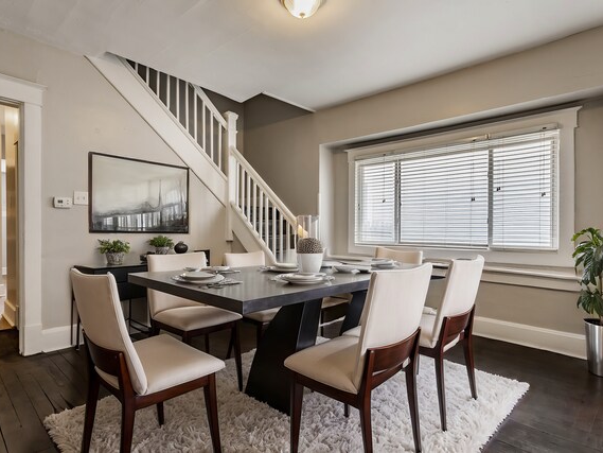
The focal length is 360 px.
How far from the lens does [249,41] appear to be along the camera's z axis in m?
3.00

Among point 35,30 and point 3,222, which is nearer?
point 35,30

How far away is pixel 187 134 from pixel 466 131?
3.01m

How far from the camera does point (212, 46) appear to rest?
3079mm

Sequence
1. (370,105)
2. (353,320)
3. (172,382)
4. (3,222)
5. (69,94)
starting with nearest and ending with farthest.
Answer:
1. (172,382)
2. (353,320)
3. (69,94)
4. (370,105)
5. (3,222)

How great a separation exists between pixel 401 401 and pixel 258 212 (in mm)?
3139

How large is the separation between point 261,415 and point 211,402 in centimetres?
50

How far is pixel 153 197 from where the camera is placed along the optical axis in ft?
12.3

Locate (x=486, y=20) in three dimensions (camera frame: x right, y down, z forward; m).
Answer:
(1.37, -1.52, 2.63)

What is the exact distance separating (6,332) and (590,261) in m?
5.16

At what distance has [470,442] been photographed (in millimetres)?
1724

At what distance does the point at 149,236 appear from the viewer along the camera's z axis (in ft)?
12.3

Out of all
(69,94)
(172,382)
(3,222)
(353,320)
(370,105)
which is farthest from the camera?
(3,222)

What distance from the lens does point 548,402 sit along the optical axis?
2.17 meters

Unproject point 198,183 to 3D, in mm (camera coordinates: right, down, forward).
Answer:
(-1195, -506, 4150)

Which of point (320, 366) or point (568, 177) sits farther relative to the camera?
point (568, 177)

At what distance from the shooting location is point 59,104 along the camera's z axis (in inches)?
123

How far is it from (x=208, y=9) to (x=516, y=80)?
8.61ft

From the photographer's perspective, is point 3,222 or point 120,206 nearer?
point 120,206

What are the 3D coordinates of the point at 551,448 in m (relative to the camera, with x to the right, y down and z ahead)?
(1.21, 1.07, 1.72)

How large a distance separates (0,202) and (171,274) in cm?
497

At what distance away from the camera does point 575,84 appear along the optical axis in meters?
2.83

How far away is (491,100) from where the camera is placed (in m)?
3.26
